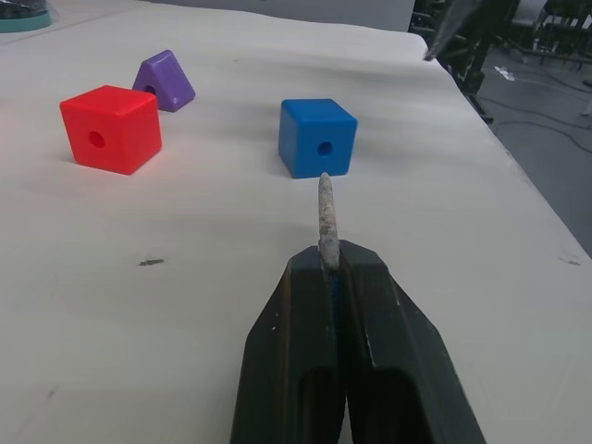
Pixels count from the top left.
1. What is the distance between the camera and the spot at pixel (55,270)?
About 117 mm.
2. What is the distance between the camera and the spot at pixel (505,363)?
About 104 mm.
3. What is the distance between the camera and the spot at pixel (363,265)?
About 79 mm.
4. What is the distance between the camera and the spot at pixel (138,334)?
About 101 mm.
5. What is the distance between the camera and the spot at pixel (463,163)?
About 207 mm.
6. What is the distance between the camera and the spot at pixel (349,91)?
About 289 mm.
